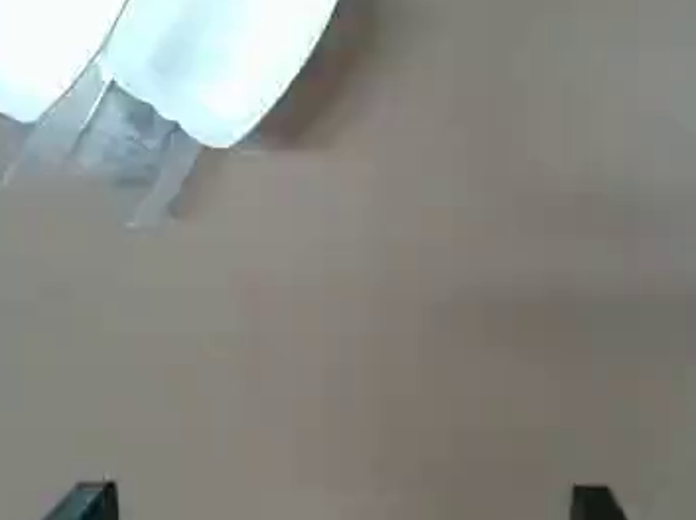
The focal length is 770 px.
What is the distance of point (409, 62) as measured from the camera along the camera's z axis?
0.606 meters

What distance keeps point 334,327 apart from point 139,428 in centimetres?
19.1

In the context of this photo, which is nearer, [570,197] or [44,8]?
[44,8]

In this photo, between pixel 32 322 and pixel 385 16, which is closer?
pixel 385 16

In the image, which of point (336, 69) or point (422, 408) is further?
point (422, 408)

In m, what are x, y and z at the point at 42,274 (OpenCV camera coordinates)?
(-0.254, 0.012, 0.650)

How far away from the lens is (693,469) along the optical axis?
65.4cm

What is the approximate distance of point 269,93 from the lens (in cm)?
52.8

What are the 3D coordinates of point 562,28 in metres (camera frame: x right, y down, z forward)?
(0.171, -0.185, 0.597)

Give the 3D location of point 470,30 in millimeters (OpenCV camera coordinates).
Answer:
(97, -183, 600)

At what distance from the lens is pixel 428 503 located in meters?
0.670

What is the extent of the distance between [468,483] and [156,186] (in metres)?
0.366

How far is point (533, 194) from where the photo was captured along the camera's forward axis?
62.0cm

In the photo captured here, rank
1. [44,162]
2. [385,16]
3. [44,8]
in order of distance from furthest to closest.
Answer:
[385,16], [44,162], [44,8]

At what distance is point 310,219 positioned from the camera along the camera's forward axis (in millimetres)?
632

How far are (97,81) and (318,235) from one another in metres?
0.204

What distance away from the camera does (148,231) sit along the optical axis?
0.640 meters

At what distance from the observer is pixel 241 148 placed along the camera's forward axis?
2.047 ft

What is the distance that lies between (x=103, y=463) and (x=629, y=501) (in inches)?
18.16

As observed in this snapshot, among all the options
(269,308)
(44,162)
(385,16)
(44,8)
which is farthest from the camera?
(269,308)

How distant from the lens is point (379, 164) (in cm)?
62.2

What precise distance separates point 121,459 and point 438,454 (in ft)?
0.902

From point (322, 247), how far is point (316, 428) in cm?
15.8
